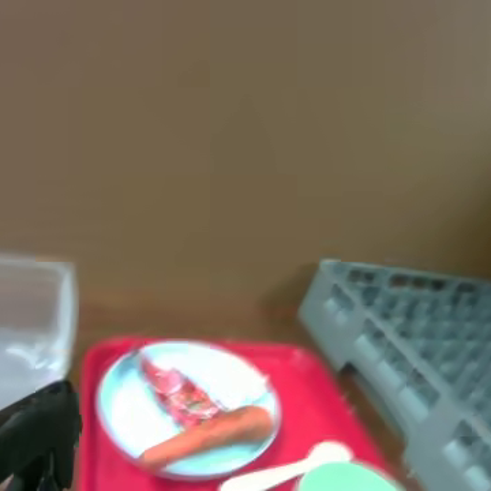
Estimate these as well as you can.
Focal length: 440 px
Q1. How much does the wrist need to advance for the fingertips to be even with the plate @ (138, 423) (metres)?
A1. Roughly 0.235 m ahead of the tips.

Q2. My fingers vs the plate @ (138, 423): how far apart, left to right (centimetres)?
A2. That's 15.4 cm left.

